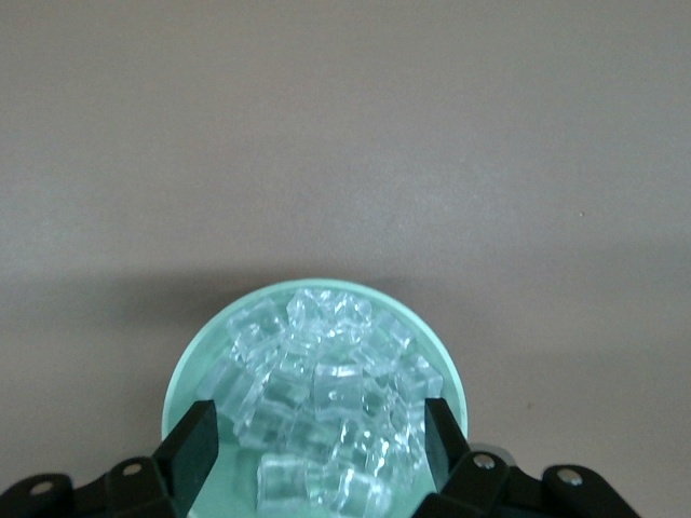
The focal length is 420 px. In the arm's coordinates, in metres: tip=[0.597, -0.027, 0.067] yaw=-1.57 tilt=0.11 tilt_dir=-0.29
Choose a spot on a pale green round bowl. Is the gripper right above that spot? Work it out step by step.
Pale green round bowl: pixel (229, 491)
Going straight down, the gripper lands at: (322, 383)
Error right in the image: about -0.044 m
Error up in the image: about -0.050 m
Image right, in the arm's axes = (cos(yaw), sin(yaw)) = (cos(-1.57), sin(-1.57)) = (0.001, -1.000)
Image up, in the arm's axes = (-sin(yaw), cos(yaw)) = (1.000, 0.001)
Move = error right * image right + error up * image up = -0.044 * (0.001, -1.000) + (-0.050) * (1.000, 0.001) = (-0.050, 0.044) m
Goal = tip + move = (0.597, -0.027) + (-0.050, 0.044) = (0.547, 0.017) m
Length of the move = sqrt((-0.050)^2 + 0.044^2) = 0.067 m
Lined up (within 0.02 m)? 0.067 >= 0.02, so no
